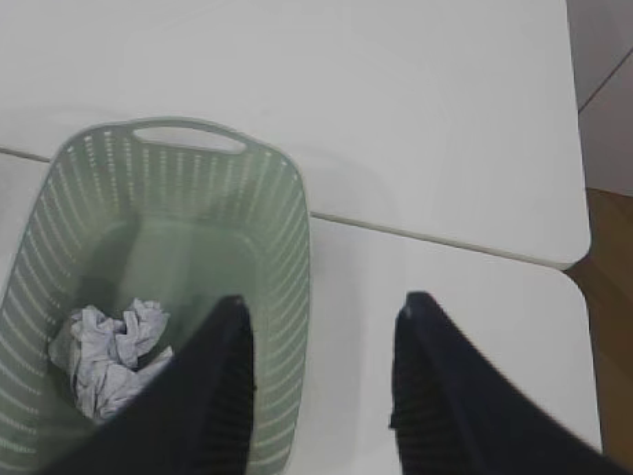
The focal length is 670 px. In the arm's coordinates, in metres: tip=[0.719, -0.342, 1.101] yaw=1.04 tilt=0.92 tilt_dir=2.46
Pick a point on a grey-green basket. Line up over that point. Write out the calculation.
Grey-green basket: pixel (182, 226)
Where the gripper would land: (209, 463)
Error right in the image: about -0.027 m
Error up in the image: about 0.151 m
Image right, in the arm's axes = (cos(yaw), sin(yaw)) = (cos(1.04), sin(1.04)) = (0.506, 0.862)
Image up, in the arm's axes = (-sin(yaw), cos(yaw)) = (-0.862, 0.506)
Move = error right * image right + error up * image up = -0.027 * (0.506, 0.862) + 0.151 * (-0.862, 0.506) = (-0.144, 0.053) m
Goal = tip + move = (0.719, -0.342) + (-0.144, 0.053) = (0.575, -0.289) m
Distance to move = sqrt((-0.144)^2 + 0.053^2) = 0.153 m
Lined up before the move (within 0.02 m)? 0.153 >= 0.02, so no
